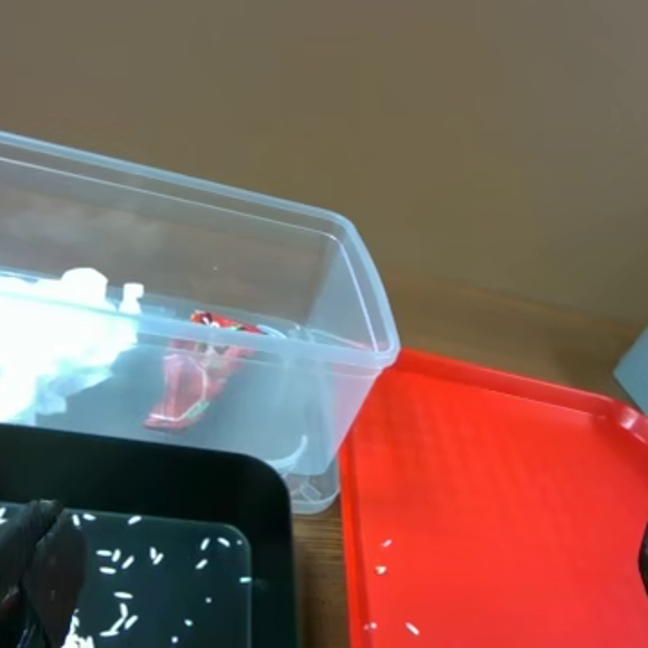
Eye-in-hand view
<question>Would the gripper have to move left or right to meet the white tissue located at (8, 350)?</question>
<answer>left</answer>
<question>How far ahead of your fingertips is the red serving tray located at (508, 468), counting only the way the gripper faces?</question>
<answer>The red serving tray located at (508, 468): 0.254m.</answer>
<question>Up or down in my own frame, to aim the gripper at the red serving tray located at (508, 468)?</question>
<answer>It's down.</answer>
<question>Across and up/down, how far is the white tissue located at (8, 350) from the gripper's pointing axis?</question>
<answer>Shift 0.154m to the left and 0.048m down.</answer>
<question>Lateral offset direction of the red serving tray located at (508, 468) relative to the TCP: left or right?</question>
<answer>Easy: right.</answer>
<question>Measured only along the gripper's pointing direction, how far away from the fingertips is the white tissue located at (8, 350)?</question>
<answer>Something like 0.151m.</answer>
